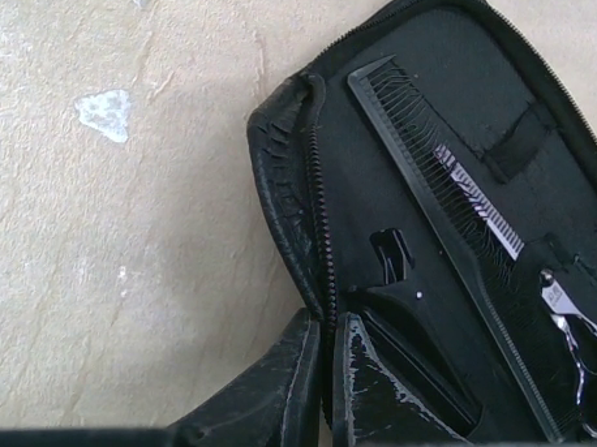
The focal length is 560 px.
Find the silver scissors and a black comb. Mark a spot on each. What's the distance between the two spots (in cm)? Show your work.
Silver scissors: pixel (561, 305), depth: about 23.5 cm
Black comb: pixel (407, 123), depth: about 22.3 cm
Gap across the image: about 9.9 cm
Depth gap = 23.5 - 22.3 = 1.2 cm
Straight-line distance = sqrt(gap across the image^2 + depth gap^2) = sqrt(9.9^2 + 1.2^2) = 10.0 cm
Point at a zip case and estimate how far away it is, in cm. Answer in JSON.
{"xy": [456, 224], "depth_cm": 22.3}
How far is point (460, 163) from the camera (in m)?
0.230
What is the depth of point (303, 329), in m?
0.125
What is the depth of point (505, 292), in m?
0.226
